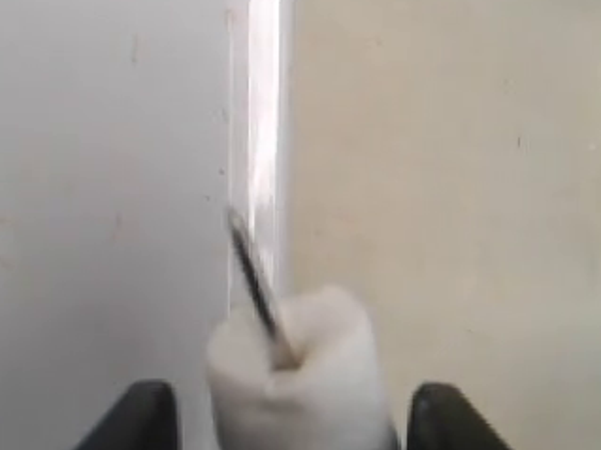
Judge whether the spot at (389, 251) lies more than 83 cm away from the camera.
no
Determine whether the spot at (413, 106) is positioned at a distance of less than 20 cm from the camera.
no
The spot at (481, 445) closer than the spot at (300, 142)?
yes
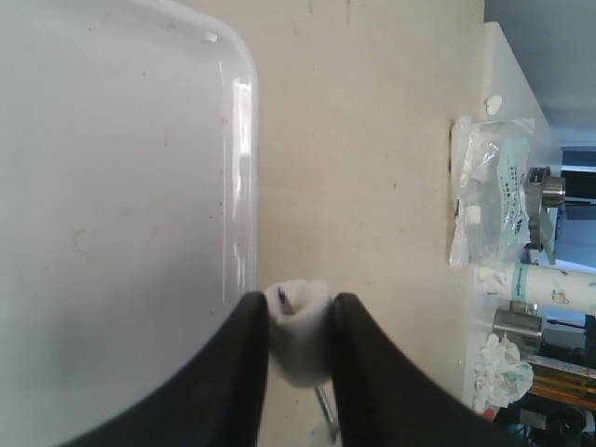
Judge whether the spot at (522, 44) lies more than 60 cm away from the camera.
yes
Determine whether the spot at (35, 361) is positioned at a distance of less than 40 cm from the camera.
yes
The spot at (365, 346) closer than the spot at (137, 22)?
yes
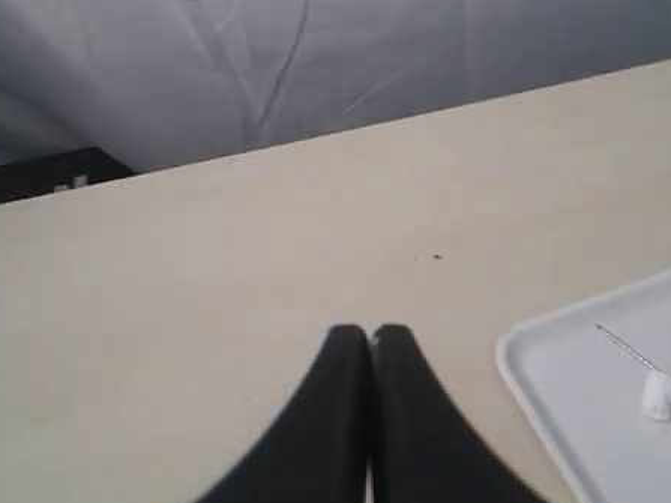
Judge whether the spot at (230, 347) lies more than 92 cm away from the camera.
no
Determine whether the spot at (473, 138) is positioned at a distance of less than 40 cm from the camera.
no
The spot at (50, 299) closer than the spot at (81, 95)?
yes
